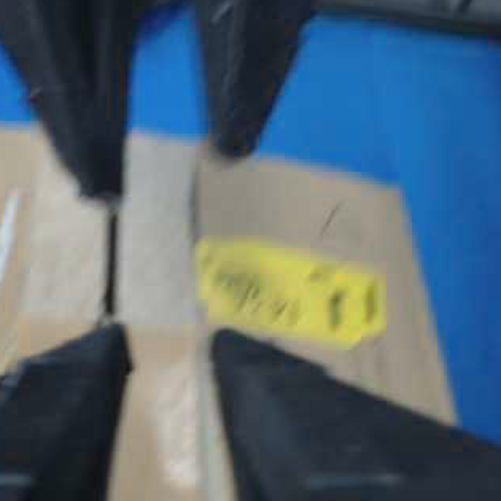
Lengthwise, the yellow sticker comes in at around six centimetres.
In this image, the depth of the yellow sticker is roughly thirty-two centimetres.
